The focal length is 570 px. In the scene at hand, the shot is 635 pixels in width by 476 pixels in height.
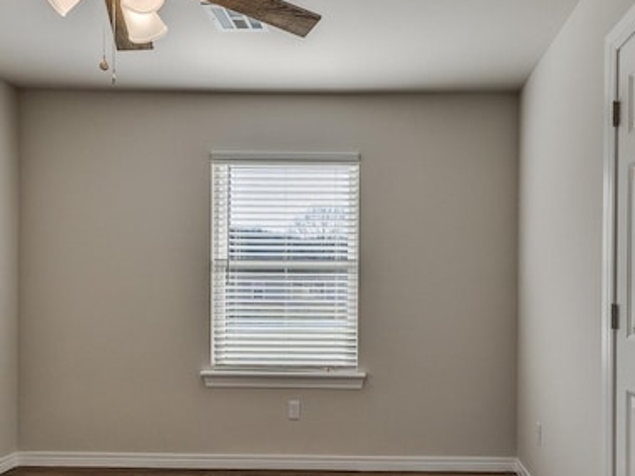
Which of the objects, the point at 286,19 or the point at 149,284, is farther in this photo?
the point at 149,284

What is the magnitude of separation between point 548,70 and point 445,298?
1.52 meters

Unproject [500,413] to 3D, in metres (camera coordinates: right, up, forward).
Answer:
(1.24, -1.19, 3.74)

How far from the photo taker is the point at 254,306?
12.7 ft

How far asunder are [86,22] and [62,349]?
2147mm

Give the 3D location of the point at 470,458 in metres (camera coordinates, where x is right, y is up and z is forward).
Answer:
(1.03, -1.49, 3.70)

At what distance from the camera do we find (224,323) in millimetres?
3857

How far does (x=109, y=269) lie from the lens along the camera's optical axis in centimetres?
390

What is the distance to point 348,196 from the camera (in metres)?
3.91

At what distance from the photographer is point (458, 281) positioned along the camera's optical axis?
12.6ft

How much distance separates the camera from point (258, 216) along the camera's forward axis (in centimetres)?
392

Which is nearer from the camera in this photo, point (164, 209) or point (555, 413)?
point (555, 413)

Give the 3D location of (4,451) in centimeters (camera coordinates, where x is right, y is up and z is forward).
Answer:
(-210, -144, 370)

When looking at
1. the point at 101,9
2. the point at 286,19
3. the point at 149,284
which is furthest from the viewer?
the point at 149,284

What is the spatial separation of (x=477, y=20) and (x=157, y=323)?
8.80 ft

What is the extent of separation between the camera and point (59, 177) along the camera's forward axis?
3.96 m

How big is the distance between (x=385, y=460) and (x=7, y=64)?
3.45 m

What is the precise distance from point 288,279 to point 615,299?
222 centimetres

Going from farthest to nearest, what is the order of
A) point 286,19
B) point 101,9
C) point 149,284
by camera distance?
point 149,284
point 101,9
point 286,19

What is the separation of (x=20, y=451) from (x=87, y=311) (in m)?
1.08

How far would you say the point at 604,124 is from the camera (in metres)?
2.26

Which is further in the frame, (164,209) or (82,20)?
(164,209)

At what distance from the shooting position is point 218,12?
280 centimetres
